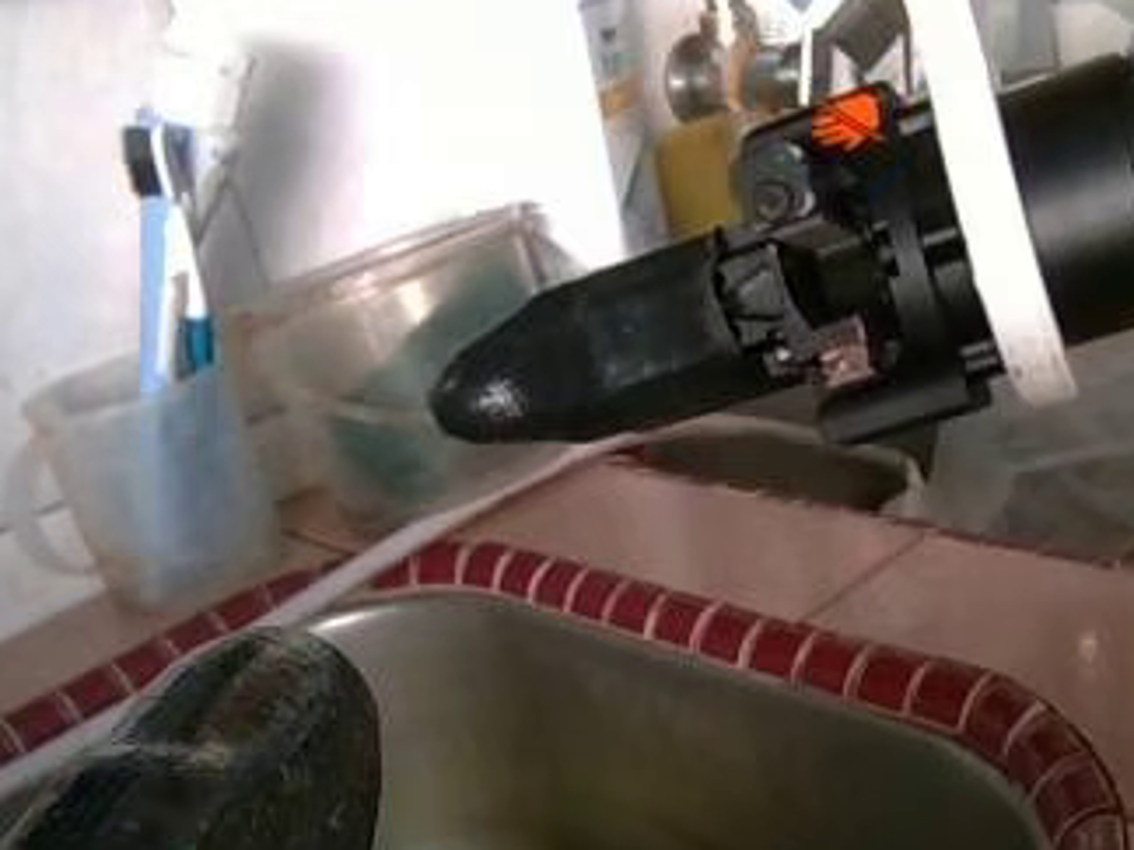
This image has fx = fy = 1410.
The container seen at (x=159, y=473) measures 3.8 in across.
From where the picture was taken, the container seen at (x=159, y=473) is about 19.1 in away.
